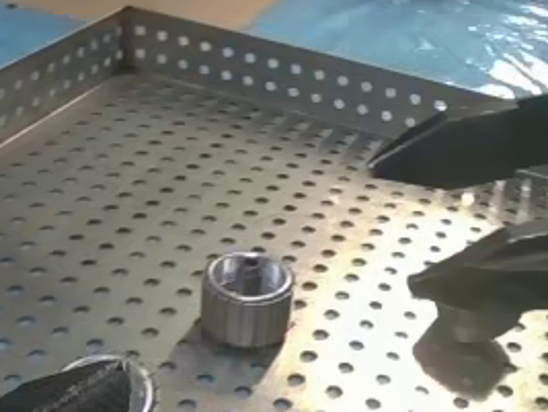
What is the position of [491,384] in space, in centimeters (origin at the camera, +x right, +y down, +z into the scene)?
(8.2, 6.7, 29.2)

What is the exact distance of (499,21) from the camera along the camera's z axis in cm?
69.5

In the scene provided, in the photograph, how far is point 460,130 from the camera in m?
0.29

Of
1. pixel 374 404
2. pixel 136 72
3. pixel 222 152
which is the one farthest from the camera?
pixel 136 72

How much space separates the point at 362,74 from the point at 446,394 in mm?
245

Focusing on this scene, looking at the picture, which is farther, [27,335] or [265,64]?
[265,64]

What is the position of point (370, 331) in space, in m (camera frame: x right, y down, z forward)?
(0.038, 0.050, 0.316)

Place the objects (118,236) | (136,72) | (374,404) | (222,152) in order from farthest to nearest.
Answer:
(136,72) > (222,152) > (118,236) > (374,404)

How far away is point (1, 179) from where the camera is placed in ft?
1.31

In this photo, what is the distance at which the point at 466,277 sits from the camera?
0.27 metres

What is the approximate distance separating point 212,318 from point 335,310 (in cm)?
5.4

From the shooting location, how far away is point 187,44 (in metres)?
0.51

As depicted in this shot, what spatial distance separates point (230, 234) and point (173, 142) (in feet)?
0.32

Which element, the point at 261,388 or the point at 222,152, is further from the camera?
the point at 222,152

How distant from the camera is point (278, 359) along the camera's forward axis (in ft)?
0.97

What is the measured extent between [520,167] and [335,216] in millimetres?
119

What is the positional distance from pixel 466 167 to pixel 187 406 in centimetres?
13.4

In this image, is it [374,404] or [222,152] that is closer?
[374,404]

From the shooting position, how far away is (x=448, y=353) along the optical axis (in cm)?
30.7

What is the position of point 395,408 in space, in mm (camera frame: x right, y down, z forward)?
(43, 72, 278)

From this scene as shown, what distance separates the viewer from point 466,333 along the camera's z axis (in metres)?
0.31

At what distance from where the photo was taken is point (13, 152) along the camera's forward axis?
0.42 meters

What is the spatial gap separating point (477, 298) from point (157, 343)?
0.12 metres
